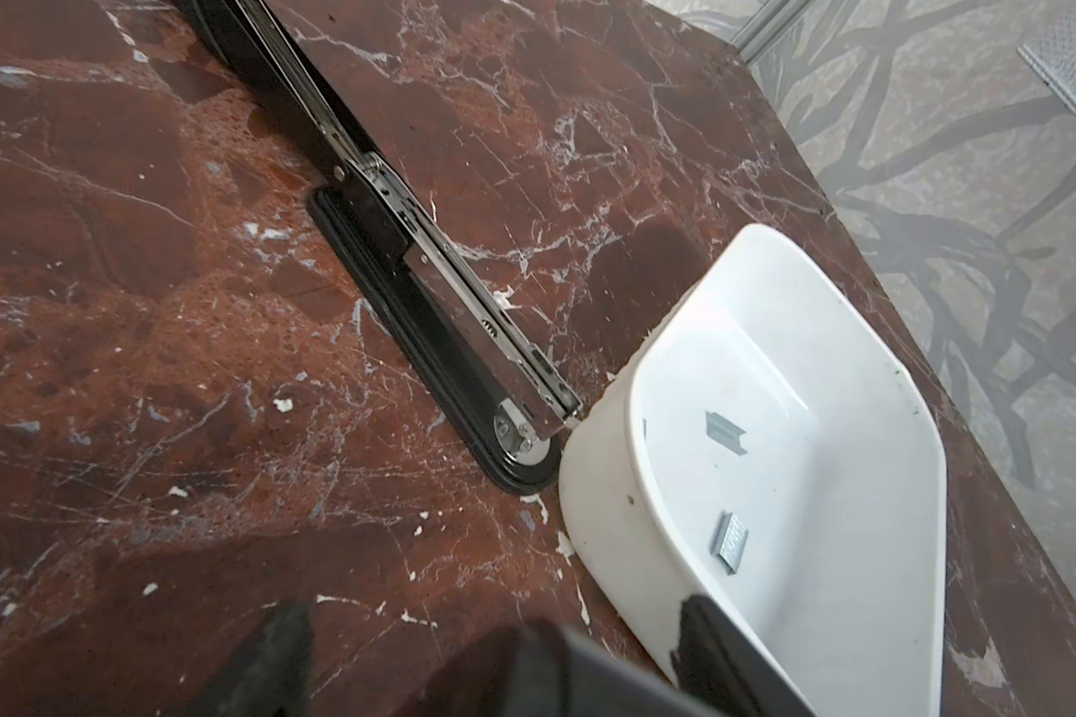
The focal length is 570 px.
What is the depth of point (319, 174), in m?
0.268
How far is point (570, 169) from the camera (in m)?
0.385
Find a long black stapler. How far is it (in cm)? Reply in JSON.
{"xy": [506, 399], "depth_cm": 24.8}
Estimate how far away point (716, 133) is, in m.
0.558
